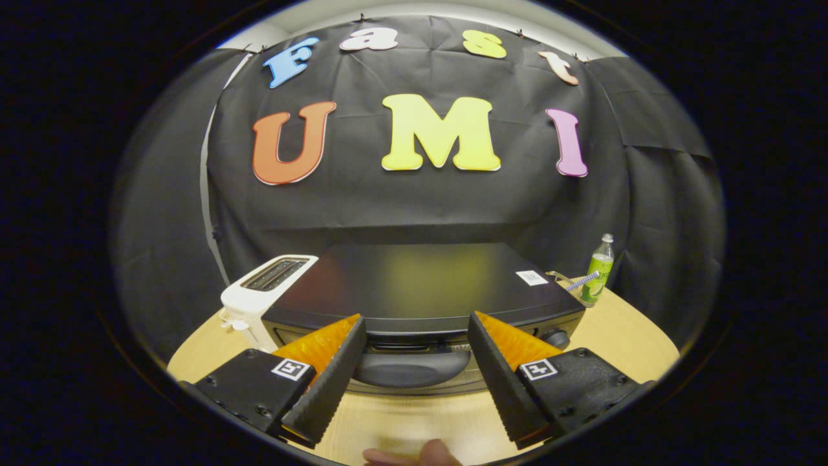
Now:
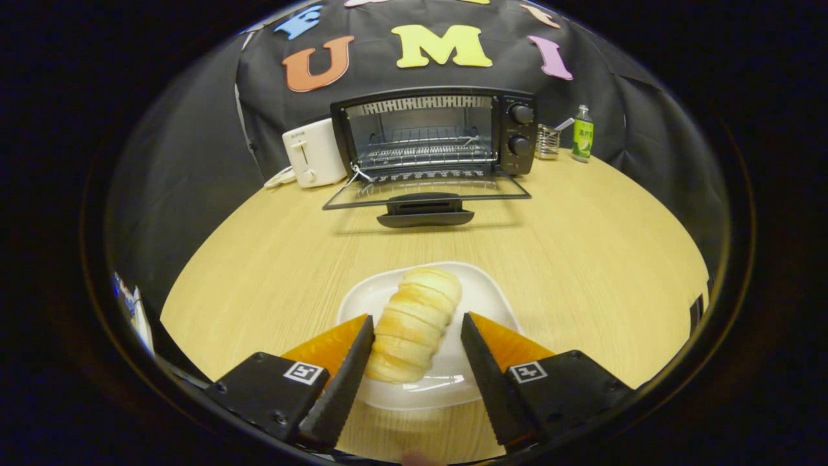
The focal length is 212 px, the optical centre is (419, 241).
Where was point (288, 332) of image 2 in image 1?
out of view
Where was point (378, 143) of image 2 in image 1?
hidden
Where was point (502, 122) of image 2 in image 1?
hidden
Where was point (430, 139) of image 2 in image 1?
hidden
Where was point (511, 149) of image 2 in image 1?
hidden
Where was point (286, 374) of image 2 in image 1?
on the gripper
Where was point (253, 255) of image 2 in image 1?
out of view
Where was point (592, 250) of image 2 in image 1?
out of view
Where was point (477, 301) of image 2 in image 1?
out of view
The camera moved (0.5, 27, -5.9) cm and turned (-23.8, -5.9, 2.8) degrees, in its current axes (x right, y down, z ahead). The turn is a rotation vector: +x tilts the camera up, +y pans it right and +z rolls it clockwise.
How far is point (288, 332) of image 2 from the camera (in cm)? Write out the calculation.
In image 1: out of view, so can't triangulate
Depth by eye ≈ 15.8 cm
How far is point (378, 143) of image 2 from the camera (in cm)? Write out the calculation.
In image 1: hidden, so can't triangulate
Depth by eye ≈ 42.8 cm
